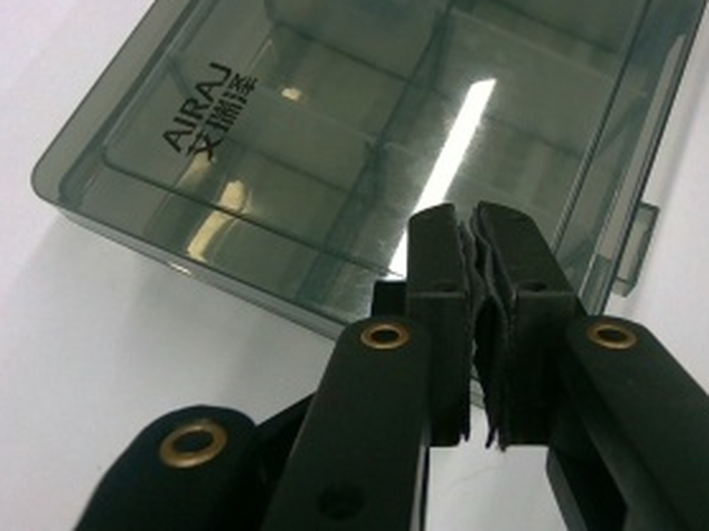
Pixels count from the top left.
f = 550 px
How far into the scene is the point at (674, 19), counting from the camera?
16.9 centimetres.
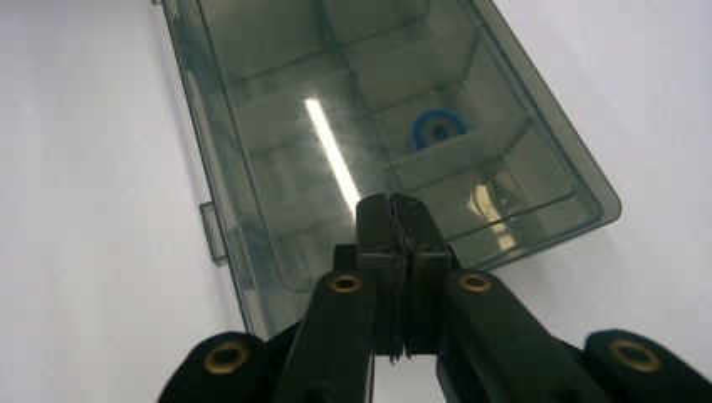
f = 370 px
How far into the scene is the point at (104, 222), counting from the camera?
18.5 centimetres.
